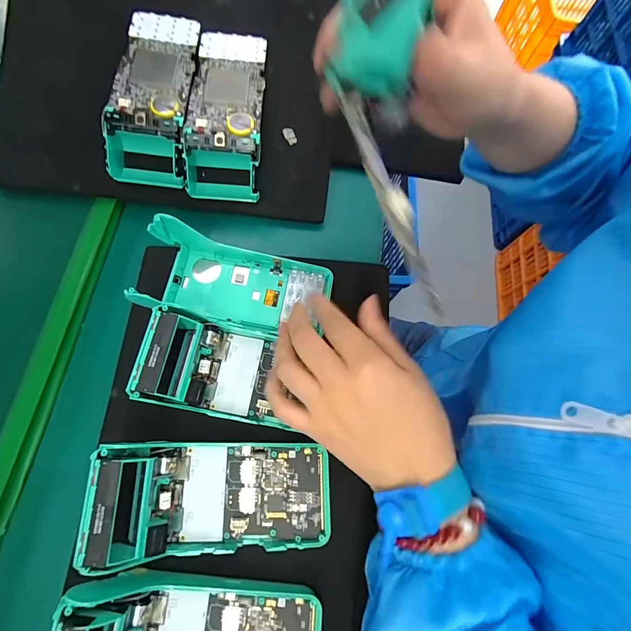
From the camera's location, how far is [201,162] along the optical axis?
0.35m

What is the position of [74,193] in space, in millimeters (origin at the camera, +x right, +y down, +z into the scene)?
(-245, -123, 339)

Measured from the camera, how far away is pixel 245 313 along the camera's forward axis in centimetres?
32.7

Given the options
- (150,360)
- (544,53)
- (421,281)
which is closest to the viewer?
(150,360)

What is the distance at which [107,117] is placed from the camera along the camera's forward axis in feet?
0.98

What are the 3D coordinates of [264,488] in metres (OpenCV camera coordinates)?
(-0.041, 0.137, 0.280)

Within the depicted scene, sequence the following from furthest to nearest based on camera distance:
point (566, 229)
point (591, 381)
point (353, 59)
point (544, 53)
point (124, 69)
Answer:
point (544, 53) > point (566, 229) > point (124, 69) > point (591, 381) > point (353, 59)

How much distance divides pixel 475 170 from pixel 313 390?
26.0cm

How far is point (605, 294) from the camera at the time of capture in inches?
8.92

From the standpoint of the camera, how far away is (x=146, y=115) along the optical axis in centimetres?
30.0

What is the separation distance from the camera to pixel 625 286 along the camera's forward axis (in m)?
0.22

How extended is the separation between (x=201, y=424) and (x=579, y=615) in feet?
0.86

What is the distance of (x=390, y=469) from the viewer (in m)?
0.23

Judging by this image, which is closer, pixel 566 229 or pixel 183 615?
pixel 183 615

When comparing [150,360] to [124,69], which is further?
[124,69]

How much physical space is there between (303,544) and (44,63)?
1.651 ft

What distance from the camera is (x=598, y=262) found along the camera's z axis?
23.8 centimetres

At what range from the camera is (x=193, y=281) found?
0.33m

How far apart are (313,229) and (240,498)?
0.27 meters

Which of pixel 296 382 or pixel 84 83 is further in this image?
pixel 84 83

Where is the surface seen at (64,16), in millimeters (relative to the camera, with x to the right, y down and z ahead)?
(-248, -295, 325)

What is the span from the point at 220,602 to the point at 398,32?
0.37m

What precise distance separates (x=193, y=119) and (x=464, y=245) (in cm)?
39.6
